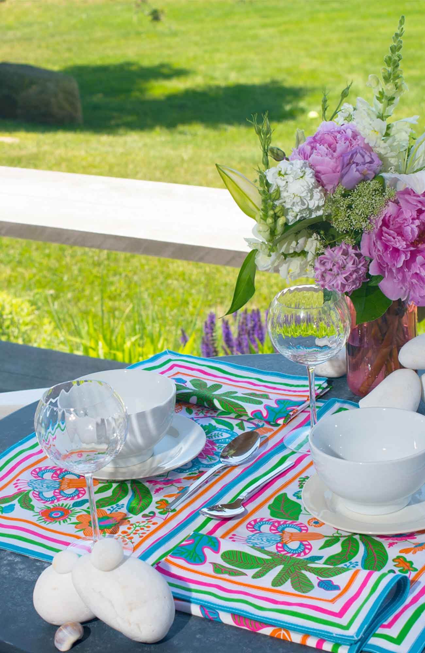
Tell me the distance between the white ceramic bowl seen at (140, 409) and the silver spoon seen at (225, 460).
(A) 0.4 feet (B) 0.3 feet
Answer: (A)
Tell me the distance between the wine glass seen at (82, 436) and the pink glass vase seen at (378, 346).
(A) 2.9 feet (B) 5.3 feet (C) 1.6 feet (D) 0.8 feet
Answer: (C)
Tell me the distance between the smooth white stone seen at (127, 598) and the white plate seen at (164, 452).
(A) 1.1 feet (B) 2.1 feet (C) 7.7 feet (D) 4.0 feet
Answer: (A)
